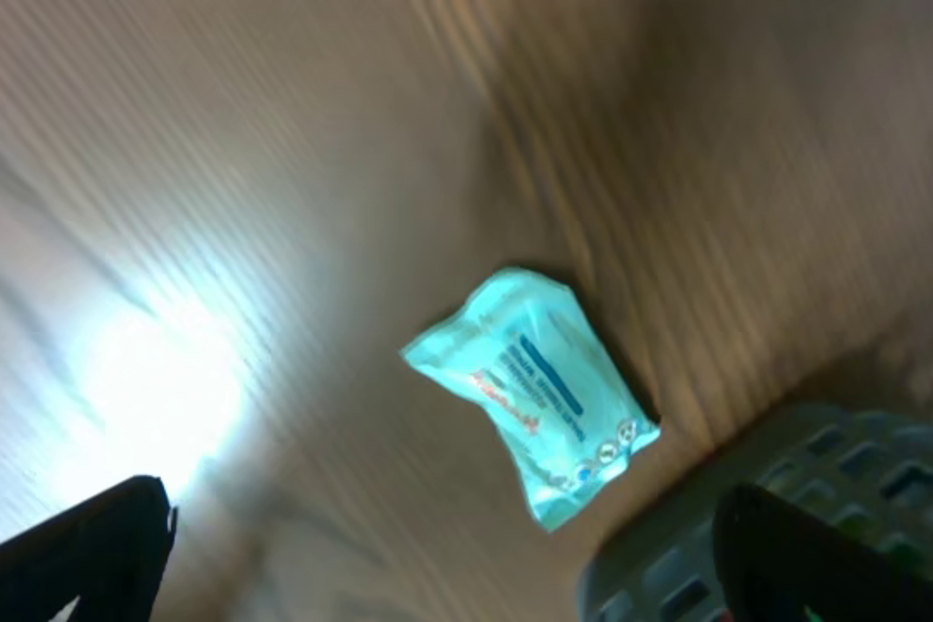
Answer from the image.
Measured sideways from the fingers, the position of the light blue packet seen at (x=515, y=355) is 3.6 cm to the right.
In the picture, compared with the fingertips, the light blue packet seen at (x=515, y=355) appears higher.
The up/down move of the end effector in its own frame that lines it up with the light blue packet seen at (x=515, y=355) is 6.4 cm down.
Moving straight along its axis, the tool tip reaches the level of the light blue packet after 16.2 cm.
